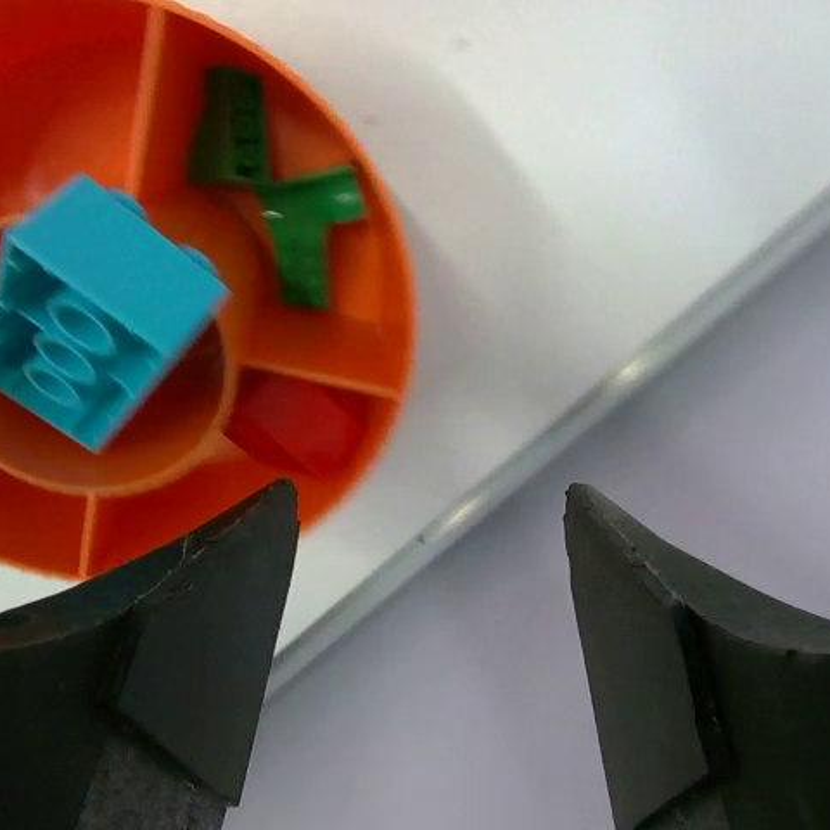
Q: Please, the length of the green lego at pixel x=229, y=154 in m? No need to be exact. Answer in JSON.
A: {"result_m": 0.03}
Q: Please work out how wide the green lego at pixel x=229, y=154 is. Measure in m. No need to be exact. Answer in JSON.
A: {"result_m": 0.02}
